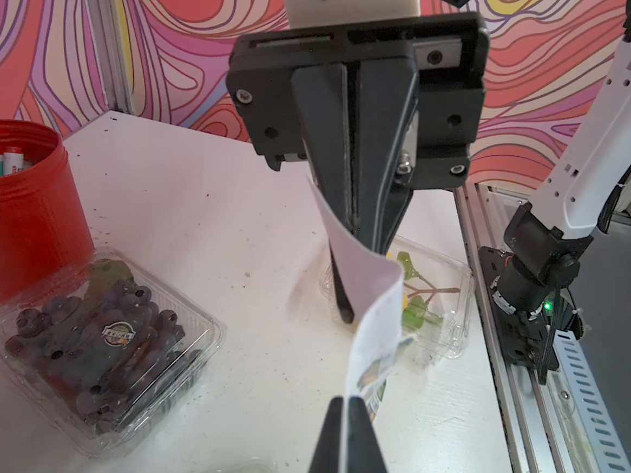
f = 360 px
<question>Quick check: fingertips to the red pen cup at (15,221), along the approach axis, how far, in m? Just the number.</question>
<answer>0.237</answer>
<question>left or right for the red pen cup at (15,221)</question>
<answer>left</answer>
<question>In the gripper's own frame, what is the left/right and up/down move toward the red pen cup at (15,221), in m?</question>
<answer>left 0.307, down 0.071</answer>
